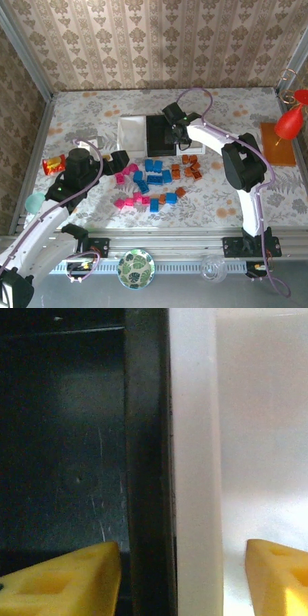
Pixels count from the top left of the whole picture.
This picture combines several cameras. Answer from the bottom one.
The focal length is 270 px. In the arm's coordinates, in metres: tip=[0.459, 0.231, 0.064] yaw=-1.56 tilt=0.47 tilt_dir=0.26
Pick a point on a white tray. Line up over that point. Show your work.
White tray: pixel (300, 426)
Going straight down, the gripper lands at: (183, 553)
Offset right in the picture ≈ 0.054 m
Offset up in the picture ≈ 0.047 m
Picture right, in the arm's axes = (cos(yaw), sin(yaw)) = (cos(-1.56), sin(-1.56)) = (0.011, -1.000)
Picture up, in the arm's axes = (-sin(yaw), cos(yaw)) = (1.000, 0.011)
Move = offset right × picture right + offset up × picture up = 0.054 × (0.011, -1.000) + 0.047 × (1.000, 0.011) = (0.048, -0.053) m
New position = tip + move = (0.459, 0.231) + (0.048, -0.053) = (0.507, 0.178) m
Distance to move = √(0.048² + (-0.053)²) = 0.072 m
Lined up already (within 0.02 m)? 0.072 ≥ 0.02, so no
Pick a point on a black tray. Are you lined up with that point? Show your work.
Black tray: pixel (56, 440)
Going straight down, the gripper lands at: (183, 553)
Offset right in the picture ≈ -0.072 m
Offset up in the picture ≈ 0.044 m
Picture right, in the arm's axes = (cos(yaw), sin(yaw)) = (cos(-1.56), sin(-1.56)) = (0.011, -1.000)
Picture up, in the arm's axes = (-sin(yaw), cos(yaw)) = (1.000, 0.011)
Move = offset right × picture right + offset up × picture up = -0.072 × (0.011, -1.000) + 0.044 × (1.000, 0.011) = (0.043, 0.072) m
New position = tip + move = (0.459, 0.231) + (0.043, 0.072) = (0.502, 0.303) m
Distance to move = √(0.043² + 0.072²) = 0.084 m
Lined up (within 0.02 m)? 0.084 ≥ 0.02, so no
